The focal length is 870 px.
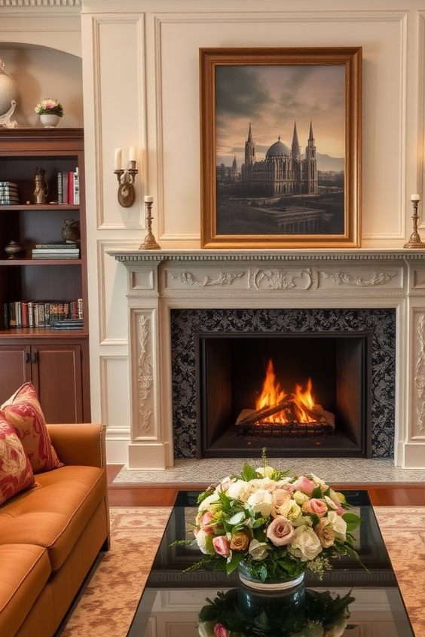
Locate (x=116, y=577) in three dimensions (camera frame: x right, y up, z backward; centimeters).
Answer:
(-41, -110, -363)

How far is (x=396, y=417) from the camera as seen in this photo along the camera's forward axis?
5.38 metres

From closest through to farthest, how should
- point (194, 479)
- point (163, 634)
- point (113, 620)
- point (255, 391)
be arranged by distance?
point (163, 634) < point (113, 620) < point (194, 479) < point (255, 391)

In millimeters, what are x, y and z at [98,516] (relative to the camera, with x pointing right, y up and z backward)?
(-495, -861, -3755)

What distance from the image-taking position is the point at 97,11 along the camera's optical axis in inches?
212

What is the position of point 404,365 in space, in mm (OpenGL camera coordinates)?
(1191, -289, -5319)

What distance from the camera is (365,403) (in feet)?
18.0

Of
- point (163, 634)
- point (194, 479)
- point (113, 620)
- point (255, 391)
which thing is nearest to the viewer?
point (163, 634)

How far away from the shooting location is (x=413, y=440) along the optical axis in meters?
5.30

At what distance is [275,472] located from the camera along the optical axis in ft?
8.39

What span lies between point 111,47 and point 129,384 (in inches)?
80.1

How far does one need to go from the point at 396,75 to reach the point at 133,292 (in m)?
2.07

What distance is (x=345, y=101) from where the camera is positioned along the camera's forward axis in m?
5.32

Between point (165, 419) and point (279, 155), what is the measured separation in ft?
5.84

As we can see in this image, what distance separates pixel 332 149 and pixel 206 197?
82 centimetres

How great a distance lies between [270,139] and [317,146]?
289mm

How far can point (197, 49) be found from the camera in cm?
539

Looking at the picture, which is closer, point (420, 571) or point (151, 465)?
point (420, 571)

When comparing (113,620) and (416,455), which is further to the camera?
(416,455)

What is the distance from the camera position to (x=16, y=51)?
6.10 metres

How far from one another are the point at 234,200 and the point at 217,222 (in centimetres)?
17

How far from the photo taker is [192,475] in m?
5.21
